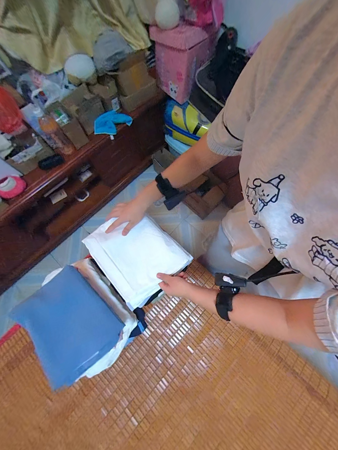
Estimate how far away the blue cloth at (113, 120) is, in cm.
89.0
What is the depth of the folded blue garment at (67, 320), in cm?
48.7
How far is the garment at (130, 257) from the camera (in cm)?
52.9
